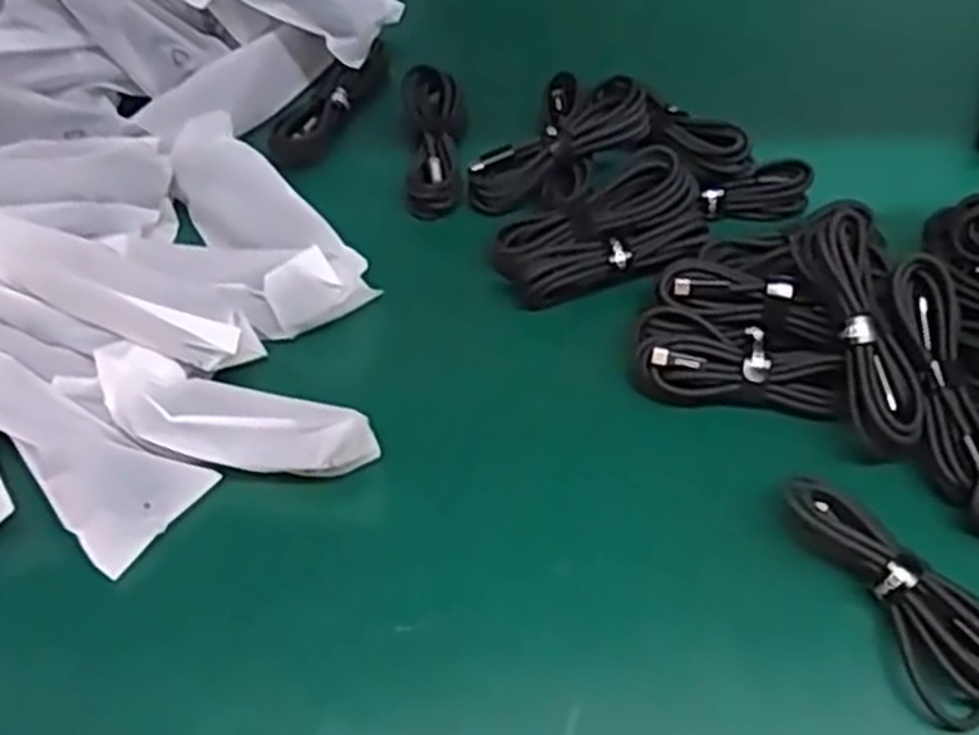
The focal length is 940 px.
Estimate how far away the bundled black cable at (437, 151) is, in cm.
56.5
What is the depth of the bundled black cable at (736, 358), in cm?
45.5
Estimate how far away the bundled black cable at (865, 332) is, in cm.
43.3
